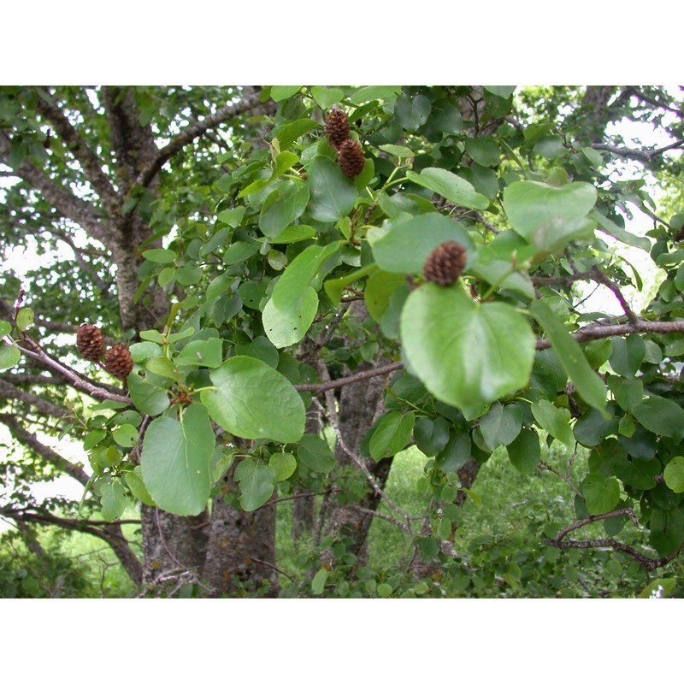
What distance separates the cone cluster located at column 344, row 144 from the camera (centimetres)?
61.3 cm
Of point column 515, row 379 and point column 390, row 123, which sits deeper in the scene?
point column 390, row 123
How far from the camera would you say the green leaf located at column 466, row 346 is (centimetres)?
44.8 cm
Which lies at the greater depth: the brown alder cone located at column 445, row 263 or point column 416, row 394?
point column 416, row 394
Is point column 173, row 456 less than 38 cm out from the lens?
no
The brown alder cone located at column 445, row 263 from the cone cluster located at column 344, row 144, distance (centimetres)?
18.5 cm
